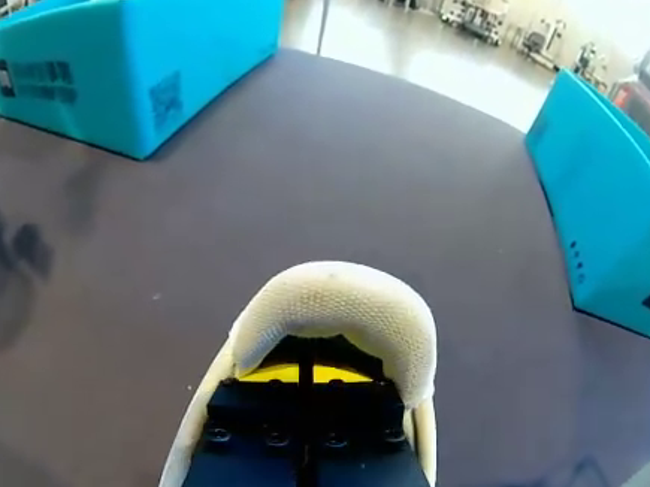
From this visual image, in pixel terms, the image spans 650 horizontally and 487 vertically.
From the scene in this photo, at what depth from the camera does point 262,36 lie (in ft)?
1.128

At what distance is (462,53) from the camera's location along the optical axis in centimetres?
375.5

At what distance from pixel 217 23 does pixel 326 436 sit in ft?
1.074

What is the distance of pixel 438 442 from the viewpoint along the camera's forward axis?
14.6 centimetres

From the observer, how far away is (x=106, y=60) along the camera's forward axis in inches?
6.23

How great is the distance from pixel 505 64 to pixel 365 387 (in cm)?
596.3

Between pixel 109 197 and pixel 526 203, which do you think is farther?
pixel 526 203

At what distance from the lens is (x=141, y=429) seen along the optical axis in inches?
4.79

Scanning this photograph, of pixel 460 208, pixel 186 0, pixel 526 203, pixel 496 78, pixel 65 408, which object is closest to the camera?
pixel 65 408

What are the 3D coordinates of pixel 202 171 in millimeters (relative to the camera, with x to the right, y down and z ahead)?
(-99, -58, 236)

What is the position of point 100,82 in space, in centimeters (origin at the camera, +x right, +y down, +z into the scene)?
(-17.2, -12.4, 17.4)

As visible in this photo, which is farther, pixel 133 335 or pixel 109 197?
pixel 109 197

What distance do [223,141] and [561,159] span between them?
1.257 ft

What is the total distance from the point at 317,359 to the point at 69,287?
0.175 metres

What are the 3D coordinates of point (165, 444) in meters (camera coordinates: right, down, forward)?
(-0.079, 0.104, 0.121)

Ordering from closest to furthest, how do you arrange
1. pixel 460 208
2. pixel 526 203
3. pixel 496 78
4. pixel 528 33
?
pixel 460 208 < pixel 526 203 < pixel 496 78 < pixel 528 33

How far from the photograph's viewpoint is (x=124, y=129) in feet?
0.680

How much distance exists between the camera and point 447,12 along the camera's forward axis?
193.17 inches

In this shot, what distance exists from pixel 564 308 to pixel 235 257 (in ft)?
0.923

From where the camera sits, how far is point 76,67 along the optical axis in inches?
6.48

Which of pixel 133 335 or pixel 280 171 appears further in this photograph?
pixel 280 171

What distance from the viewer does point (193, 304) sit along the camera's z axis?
0.171 meters

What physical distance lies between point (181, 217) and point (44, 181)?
157 millimetres
